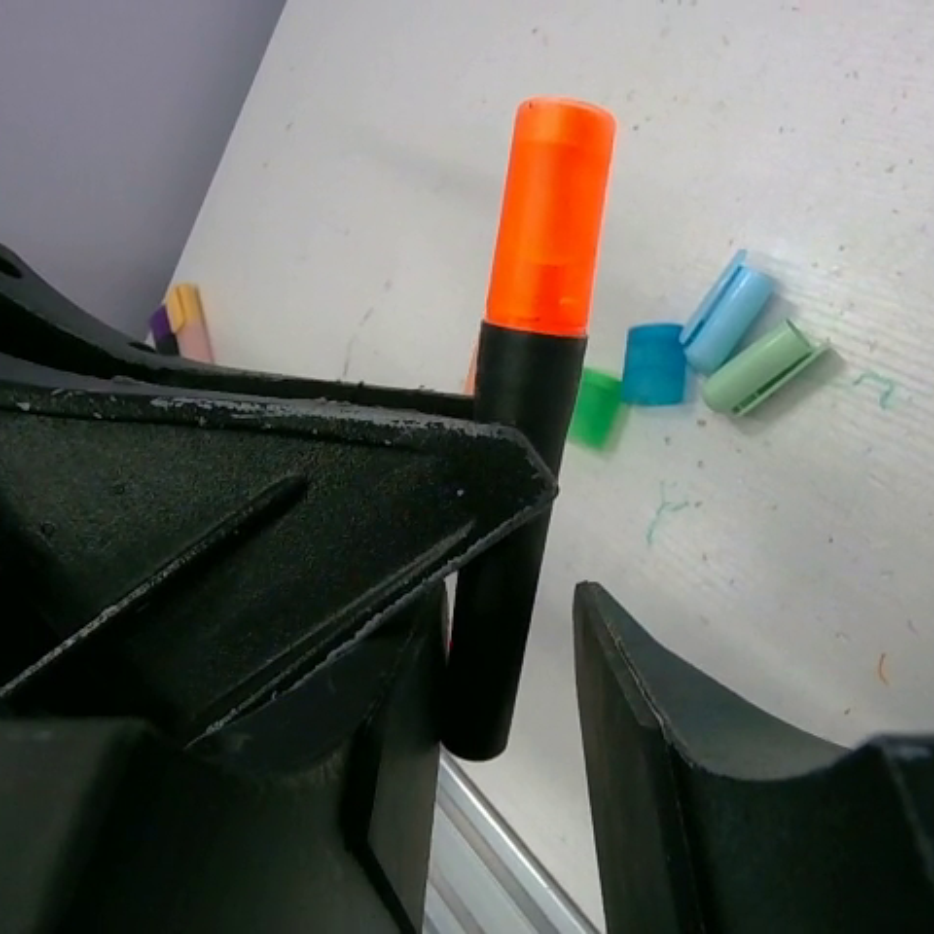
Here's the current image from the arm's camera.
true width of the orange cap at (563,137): 1.4 cm.
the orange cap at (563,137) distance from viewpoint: 10.5 cm.
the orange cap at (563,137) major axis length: 3.2 cm.
